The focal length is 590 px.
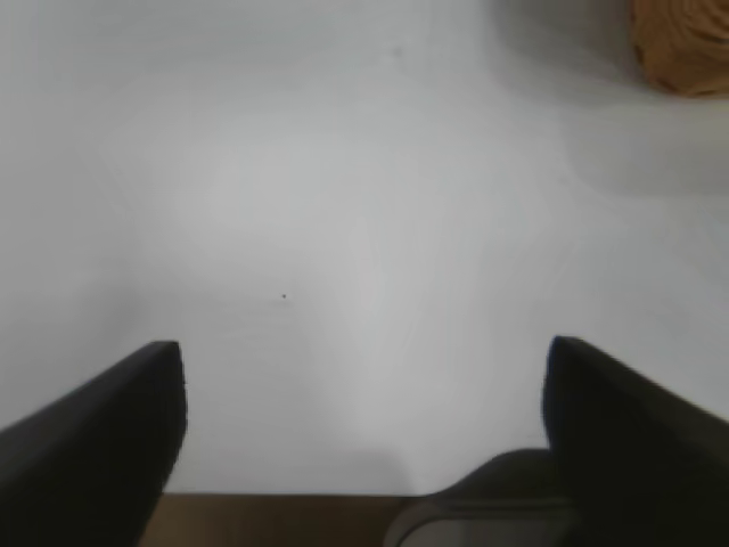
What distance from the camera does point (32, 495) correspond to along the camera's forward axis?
70 mm

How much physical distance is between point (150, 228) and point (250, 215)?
5.5 cm

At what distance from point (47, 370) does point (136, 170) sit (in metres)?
0.12

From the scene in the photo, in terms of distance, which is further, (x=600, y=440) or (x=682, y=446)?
(x=600, y=440)

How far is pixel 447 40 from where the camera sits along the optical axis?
36.8cm

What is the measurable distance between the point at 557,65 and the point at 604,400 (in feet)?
1.03

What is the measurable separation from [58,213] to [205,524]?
0.609 ft

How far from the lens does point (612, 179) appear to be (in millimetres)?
353

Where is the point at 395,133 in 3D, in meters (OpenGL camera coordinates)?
(0.014, 0.074, -0.353)

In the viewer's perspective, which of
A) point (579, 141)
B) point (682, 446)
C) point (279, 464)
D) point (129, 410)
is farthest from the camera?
point (579, 141)

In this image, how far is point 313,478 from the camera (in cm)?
30.5

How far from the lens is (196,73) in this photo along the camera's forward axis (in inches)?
13.94

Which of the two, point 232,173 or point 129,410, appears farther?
point 232,173

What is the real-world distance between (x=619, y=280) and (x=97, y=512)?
1.020 ft

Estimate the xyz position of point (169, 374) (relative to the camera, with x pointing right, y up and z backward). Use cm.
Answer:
(-3.9, -2.3, -11.4)

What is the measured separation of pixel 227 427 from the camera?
30.8 centimetres

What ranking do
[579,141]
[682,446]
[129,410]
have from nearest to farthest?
[682,446]
[129,410]
[579,141]

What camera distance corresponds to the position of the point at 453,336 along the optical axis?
32.6cm

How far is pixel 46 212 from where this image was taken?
1.081ft

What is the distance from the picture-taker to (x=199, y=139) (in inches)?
13.57

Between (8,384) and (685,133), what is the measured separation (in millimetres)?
408

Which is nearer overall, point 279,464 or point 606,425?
point 606,425

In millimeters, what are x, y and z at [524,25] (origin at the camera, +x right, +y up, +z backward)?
(96, 146, -373)
